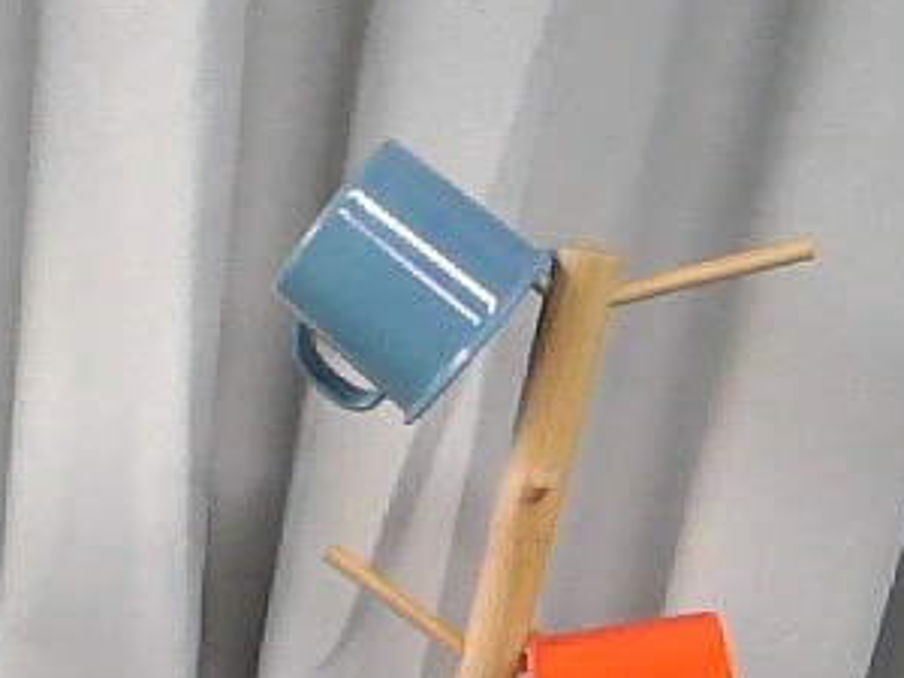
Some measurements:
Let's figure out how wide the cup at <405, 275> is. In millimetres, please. Best guess: 66 mm.
